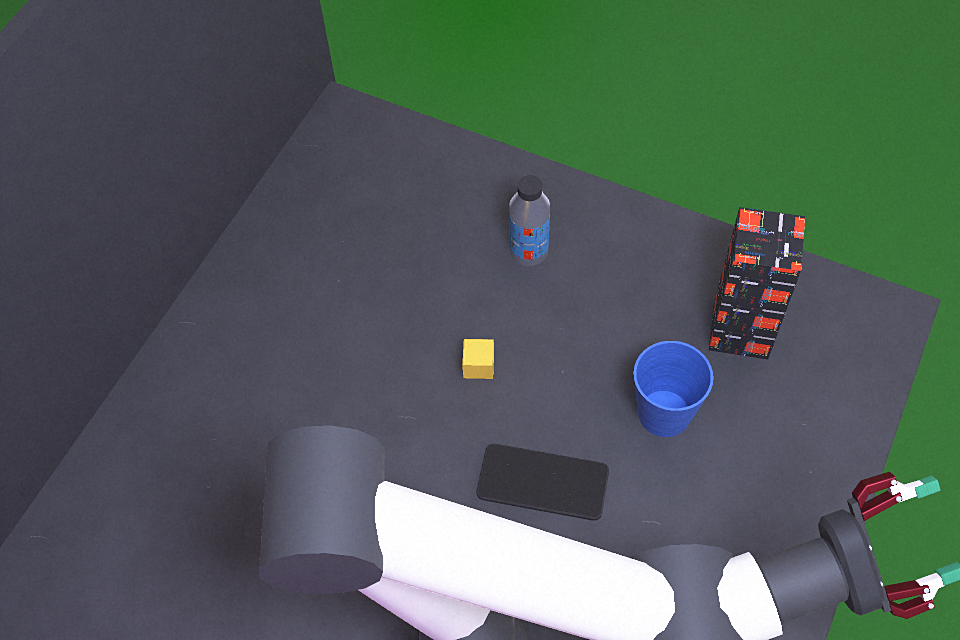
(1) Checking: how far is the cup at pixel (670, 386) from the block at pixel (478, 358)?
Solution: about 0.23 m
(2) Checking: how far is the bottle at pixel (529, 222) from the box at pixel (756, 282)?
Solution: about 0.29 m
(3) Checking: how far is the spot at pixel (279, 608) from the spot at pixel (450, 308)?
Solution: about 0.43 m
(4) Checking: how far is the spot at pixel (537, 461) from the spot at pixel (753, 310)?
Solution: about 0.31 m
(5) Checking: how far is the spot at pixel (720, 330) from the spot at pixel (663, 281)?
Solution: about 0.13 m
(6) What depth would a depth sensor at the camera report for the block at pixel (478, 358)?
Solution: about 1.45 m
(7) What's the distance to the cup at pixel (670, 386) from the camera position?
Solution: about 1.45 m
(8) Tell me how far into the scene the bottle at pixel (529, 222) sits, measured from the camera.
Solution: about 1.47 m
